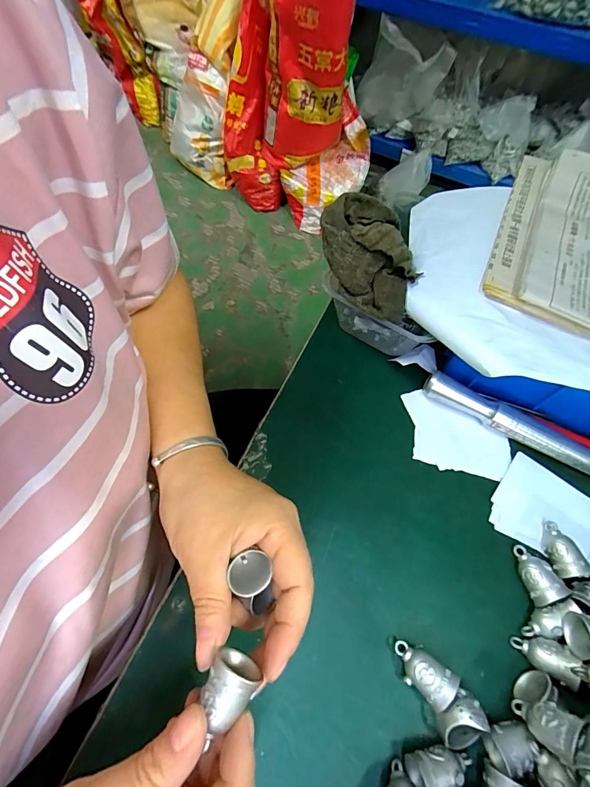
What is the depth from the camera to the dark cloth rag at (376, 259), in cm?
29.9
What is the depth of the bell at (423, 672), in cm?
23.3
